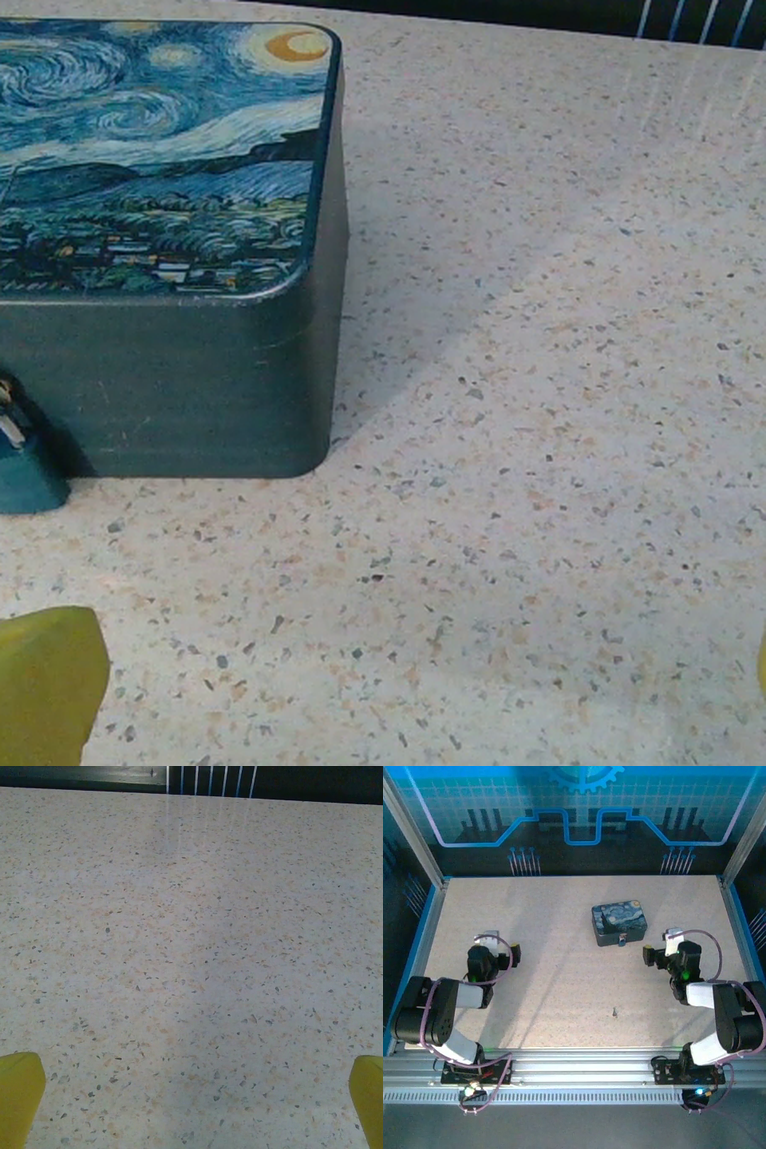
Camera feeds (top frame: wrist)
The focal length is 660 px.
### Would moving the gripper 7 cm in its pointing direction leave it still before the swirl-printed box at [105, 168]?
Yes

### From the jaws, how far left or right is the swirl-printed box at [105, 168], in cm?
For the swirl-printed box at [105, 168]: 7.9 cm left.

